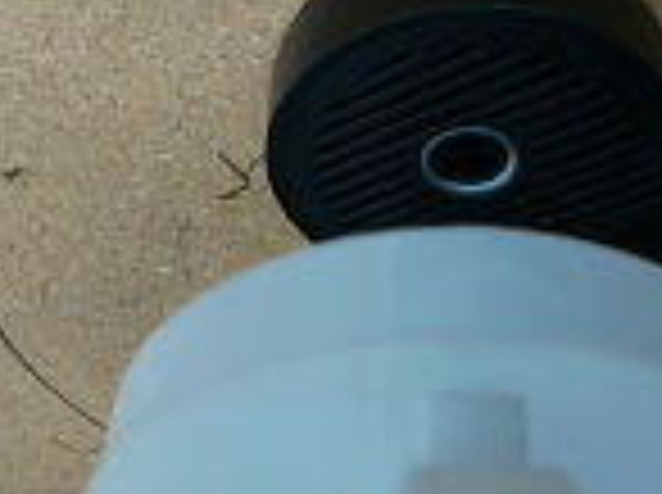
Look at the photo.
Query: So how far away from us is the spot at (442,11) in this picture?
Result: 14.0 in
Query: From the camera's point of view, is the spot at (337,79) more than 6 in away? True or false?
Result: true
Query: What distance separates the spot at (47,147) from the camera?
Result: 17.5 in
Query: What distance separates the spot at (170,133) from the camera?
Result: 17.2 in
Query: what depth is the spot at (79,38) at
Result: 16.0 in
